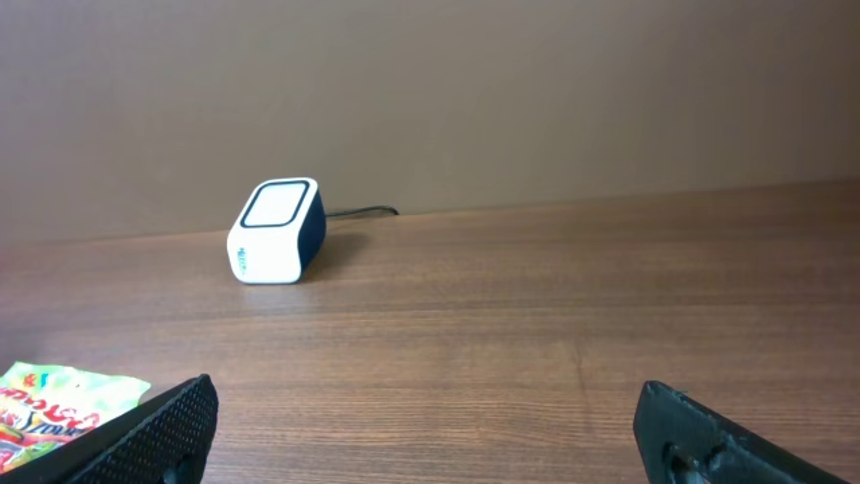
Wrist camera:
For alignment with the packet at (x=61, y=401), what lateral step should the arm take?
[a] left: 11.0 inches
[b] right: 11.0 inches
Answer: [a] left: 11.0 inches
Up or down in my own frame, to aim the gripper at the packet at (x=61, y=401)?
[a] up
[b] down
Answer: [b] down
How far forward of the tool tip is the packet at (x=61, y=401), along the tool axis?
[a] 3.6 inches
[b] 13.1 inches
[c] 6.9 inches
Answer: [c] 6.9 inches
